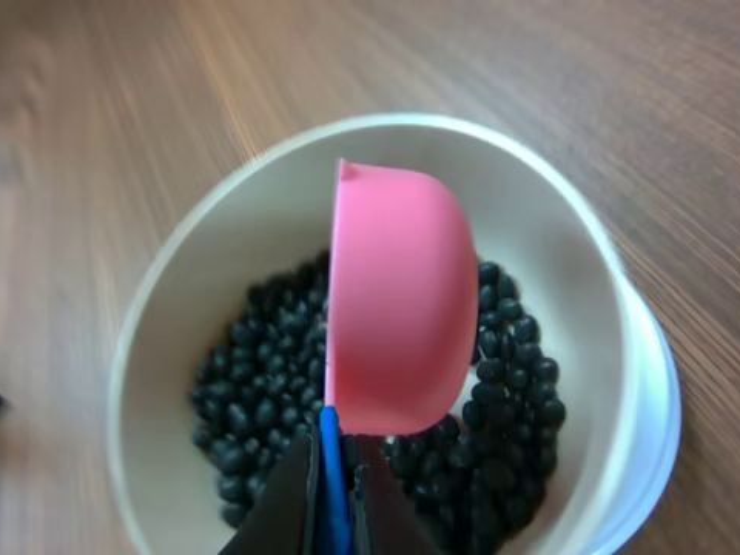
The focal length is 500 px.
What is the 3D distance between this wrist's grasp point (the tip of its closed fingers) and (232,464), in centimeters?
10.1

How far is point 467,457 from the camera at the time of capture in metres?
0.171

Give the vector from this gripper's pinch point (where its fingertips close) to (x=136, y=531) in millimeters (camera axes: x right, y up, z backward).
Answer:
(-64, -42, -51)

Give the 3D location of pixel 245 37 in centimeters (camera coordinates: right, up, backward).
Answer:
(-10.8, 20.9, -42.6)

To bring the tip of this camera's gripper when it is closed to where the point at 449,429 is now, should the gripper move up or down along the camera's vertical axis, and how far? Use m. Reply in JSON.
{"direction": "down", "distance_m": 0.020}

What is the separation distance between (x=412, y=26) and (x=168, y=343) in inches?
10.88

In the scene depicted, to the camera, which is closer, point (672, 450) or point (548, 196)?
point (548, 196)

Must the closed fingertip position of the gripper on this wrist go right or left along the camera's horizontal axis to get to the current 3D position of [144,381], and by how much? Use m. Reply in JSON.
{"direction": "left", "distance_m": 0.077}

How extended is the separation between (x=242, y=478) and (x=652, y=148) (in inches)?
9.31

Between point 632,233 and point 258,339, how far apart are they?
17.4 centimetres

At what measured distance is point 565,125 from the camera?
10.68 inches

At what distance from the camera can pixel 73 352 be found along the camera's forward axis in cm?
35.0

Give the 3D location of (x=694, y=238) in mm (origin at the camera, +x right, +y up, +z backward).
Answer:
(140, 17, -224)

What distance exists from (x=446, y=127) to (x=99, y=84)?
47.8cm

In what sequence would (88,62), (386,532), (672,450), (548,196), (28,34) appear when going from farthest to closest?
(28,34), (88,62), (672,450), (548,196), (386,532)

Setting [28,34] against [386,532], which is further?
[28,34]

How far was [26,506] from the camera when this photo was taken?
0.307 m

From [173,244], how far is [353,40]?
0.245 m

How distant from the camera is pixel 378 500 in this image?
0.068 m

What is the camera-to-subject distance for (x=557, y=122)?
0.274 m

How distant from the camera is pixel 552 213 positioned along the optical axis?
156mm

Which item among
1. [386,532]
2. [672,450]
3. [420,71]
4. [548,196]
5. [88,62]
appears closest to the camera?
[386,532]

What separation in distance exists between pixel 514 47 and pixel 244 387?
0.253 meters

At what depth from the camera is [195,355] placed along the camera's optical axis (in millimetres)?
201

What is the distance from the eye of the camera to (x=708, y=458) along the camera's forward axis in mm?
191

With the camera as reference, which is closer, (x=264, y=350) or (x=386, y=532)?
(x=386, y=532)

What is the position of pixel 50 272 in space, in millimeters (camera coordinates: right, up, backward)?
(-270, 5, -402)
